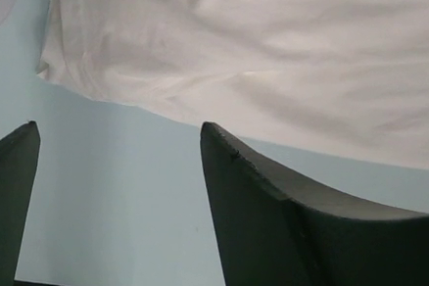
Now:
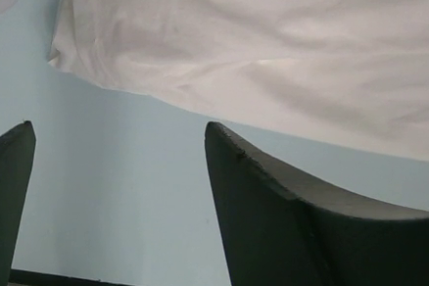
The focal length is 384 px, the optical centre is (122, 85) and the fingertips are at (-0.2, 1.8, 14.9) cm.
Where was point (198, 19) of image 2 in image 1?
[184, 32]
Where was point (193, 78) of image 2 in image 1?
[180, 90]
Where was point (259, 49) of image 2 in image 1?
[244, 61]
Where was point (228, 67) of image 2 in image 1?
[215, 79]
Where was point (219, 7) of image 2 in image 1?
[205, 21]
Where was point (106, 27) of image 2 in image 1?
[94, 41]
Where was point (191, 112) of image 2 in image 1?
[179, 123]
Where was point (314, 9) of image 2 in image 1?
[297, 22]
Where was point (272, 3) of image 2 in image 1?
[257, 16]
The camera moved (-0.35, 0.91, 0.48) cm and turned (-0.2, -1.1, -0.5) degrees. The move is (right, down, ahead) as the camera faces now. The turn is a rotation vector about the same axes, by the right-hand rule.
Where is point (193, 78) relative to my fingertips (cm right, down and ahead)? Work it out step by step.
In image 1: (180, 90)
Lens distortion: small
Corrected for the turn = (180, 90) rotated by (0.2, 1.1, 0.5) degrees = (188, 89)
Disparity in y = 89 - 78 = 11 px
Pixels from centre = 89 - 85 = 4 px
Depth = (focal length × move down - pixels from centre × move ahead) / disparity = (384 × 0.91 - 4 × 0.48) / 11 = (349.44 - 1.92) / 11 = 347.52 / 11 = 31.6 cm
Right of the camera = (x - centre x) × depth / focal length = (193 - 122) × 31.6 / 384 = 5.8 cm
Down from the camera = (y - centre y) × depth / focal length = (78 - 85) × 31.6 / 384 = -0.6 cm
From the fingertips = (right, down, depth) - fingertips = (5.8, -0.6, 31.6) - (-0.2, 1.8, 14.9) = (6.0, -2.4, 16.7) cm
If I closed now, would that point be between the fingertips? no
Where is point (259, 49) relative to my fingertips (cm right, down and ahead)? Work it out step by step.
In image 1: (244, 61)
Lens distortion: small
Corrected for the turn = (244, 61) rotated by (0.2, 1.1, 0.5) degrees = (252, 61)
Disparity in y = 61 - 49 = 12 px
Pixels from centre = 61 - 85 = -24 px
Depth = (focal length × move down - pixels from centre × move ahead) / disparity = (384 × 0.91 - (-24) × 0.48) / 12 = (349.44 - (-11.52)) / 12 = 360.96 / 12 = 30.1 cm
Right of the camera = (x - centre x) × depth / focal length = (259 - 122) × 30.1 / 384 = 10.7 cm
Down from the camera = (y - centre y) × depth / focal length = (49 - 85) × 30.1 / 384 = -2.8 cm
From the fingertips = (right, down, depth) - fingertips = (10.7, -2.8, 30.1) - (-0.2, 1.8, 14.9) = (10.9, -4.6, 15.2) cm
If I closed now, would that point be between the fingertips? no
